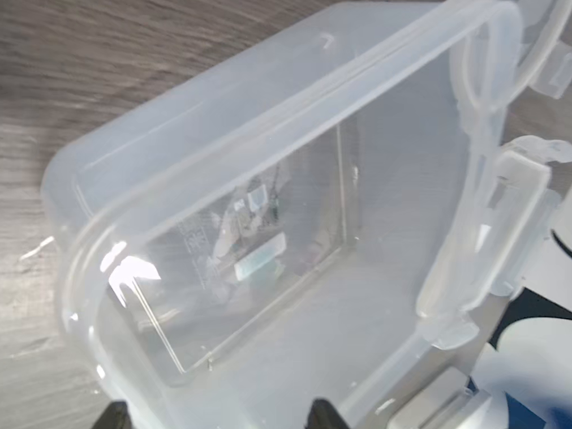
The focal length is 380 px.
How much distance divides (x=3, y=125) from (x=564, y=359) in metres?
0.777

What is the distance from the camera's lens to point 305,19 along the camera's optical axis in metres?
0.173

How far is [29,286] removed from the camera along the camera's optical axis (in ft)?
0.429

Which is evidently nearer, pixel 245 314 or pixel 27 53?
pixel 27 53

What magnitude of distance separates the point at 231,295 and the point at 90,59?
0.434 ft

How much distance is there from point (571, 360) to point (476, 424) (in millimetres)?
192

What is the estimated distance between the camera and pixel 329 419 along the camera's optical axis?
89 mm

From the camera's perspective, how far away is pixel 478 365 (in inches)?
28.88

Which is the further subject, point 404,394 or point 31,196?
point 404,394

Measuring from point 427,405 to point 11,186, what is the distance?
558mm

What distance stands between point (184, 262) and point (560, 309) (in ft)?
2.198

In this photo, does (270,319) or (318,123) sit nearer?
(318,123)

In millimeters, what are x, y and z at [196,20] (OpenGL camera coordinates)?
(-34, 69, -138)

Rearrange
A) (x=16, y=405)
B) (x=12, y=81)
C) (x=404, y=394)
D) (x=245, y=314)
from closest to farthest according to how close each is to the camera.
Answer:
(x=12, y=81)
(x=16, y=405)
(x=245, y=314)
(x=404, y=394)

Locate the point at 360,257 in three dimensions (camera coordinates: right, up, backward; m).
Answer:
(0.047, -0.027, -0.273)

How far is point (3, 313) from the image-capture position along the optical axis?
12.8cm

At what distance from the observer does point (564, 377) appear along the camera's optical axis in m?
0.662

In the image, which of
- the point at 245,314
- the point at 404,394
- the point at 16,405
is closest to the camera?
the point at 16,405

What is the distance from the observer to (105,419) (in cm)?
7.9

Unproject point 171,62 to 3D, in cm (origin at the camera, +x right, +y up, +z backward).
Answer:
(-4.4, 5.4, -13.7)

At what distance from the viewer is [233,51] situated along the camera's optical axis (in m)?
0.154

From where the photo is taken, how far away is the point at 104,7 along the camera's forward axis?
0.114m

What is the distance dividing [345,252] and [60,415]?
0.191 meters
